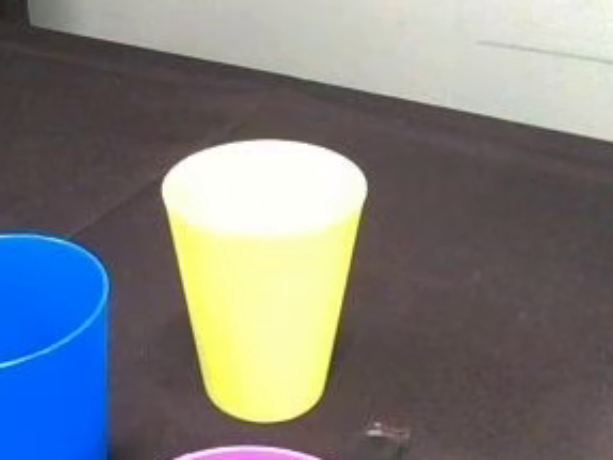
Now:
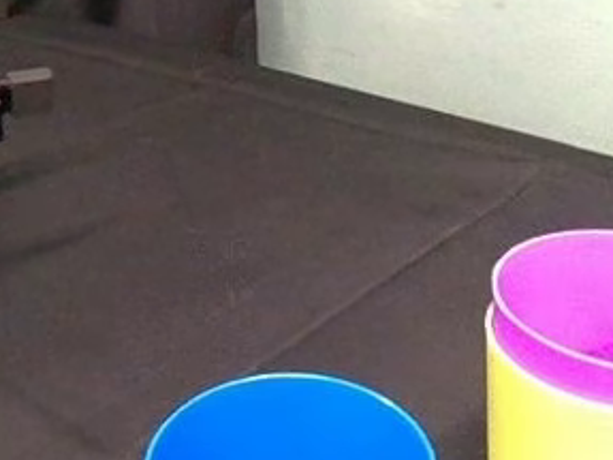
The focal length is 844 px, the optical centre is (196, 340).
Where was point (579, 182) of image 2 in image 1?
[300, 106]
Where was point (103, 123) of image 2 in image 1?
out of view
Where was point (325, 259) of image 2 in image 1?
[77, 184]
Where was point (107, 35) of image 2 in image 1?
out of view
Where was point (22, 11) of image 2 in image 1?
out of view
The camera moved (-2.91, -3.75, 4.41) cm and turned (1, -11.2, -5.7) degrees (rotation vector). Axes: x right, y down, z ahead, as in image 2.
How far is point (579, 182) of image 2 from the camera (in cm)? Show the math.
In image 1: (300, 106)
Lens distortion: small
With the camera's turn undone = (300, 106) rotated by (-1, 11.2, 5.7) degrees = (496, 131)
Shift in x = 496 - 579 = -83 px
Pixels from centre = 496 - 196 = 300 px
Depth = (focal length · move right - pixels from centre · move ahead) / shift = (844 · (-2.91) - 300 · 4.41) / (-83) = (-2456.04 - 1323) / (-83) = -3779.04 / (-83) = 45.5 cm
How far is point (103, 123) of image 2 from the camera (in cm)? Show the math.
In image 1: out of view, so can't triangulate
Estimated depth ≈ 58.6 cm
